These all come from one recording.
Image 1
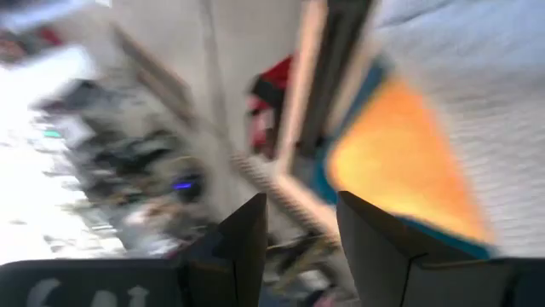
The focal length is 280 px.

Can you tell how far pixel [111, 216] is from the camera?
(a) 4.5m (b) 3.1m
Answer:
(a)
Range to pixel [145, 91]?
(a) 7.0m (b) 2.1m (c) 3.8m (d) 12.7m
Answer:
(c)
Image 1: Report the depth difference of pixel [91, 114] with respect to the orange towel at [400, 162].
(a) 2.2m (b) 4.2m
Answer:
(b)
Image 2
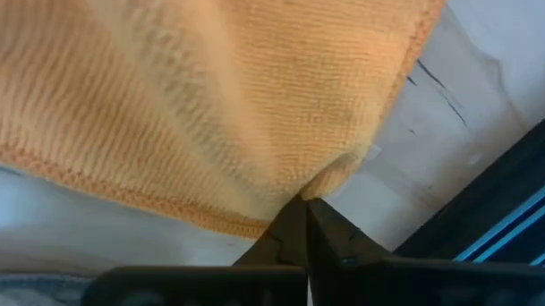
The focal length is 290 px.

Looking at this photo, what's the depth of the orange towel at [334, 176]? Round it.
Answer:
0.1m
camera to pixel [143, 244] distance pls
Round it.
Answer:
0.1m
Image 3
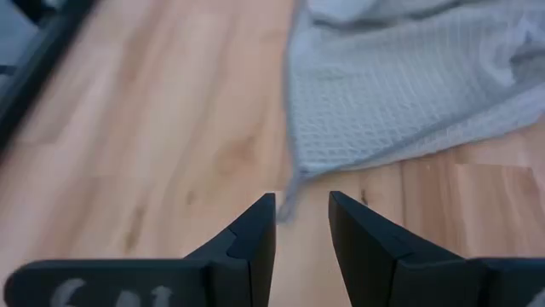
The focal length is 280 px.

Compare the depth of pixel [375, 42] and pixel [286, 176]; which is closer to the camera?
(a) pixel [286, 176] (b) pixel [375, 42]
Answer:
(a)
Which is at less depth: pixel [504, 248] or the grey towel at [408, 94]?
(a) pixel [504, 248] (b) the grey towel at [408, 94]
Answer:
(a)
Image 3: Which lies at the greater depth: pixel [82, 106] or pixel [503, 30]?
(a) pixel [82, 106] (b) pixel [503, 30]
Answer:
(a)
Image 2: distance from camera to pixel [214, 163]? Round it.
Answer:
0.1m
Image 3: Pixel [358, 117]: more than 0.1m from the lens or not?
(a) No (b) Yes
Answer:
(b)
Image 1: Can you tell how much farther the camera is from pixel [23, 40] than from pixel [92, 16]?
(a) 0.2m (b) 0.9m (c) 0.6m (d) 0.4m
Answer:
(c)
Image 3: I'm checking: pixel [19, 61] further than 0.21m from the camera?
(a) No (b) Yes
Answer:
(b)
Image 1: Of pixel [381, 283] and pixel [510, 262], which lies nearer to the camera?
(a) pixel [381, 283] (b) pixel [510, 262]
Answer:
(b)
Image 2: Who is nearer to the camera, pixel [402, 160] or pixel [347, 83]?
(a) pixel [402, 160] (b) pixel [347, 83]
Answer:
(b)
